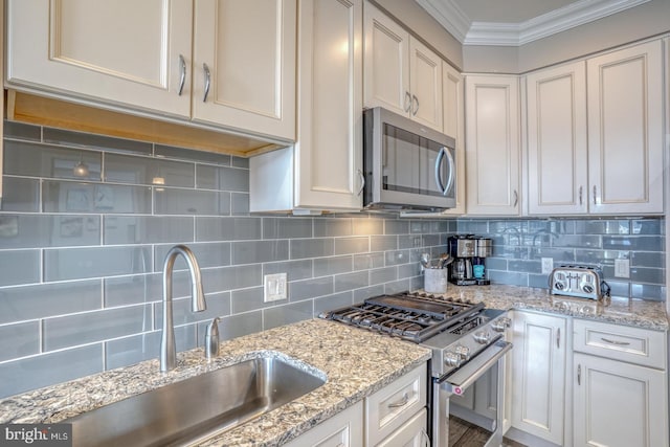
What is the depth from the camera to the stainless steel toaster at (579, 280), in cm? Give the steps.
Edges: (548, 280), (610, 288)
Physical span across the view ≈ 38.0 cm
Apparent span = √((610 - 548)² + (288 - 280)²) = 63 px
Focal length ≈ 340 px
Depth = focal length × physical span / apparent span = 340 × 38.0 / 63 = 205.1 cm
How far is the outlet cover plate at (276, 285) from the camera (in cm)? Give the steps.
Edges: (275, 273), (275, 301)
Physical span across the view ≈ 11.8 cm
Apparent span = 301 - 273 = 28 px
Depth = focal length × physical span / apparent span = 340 × 11.8 / 28 = 143.3 cm
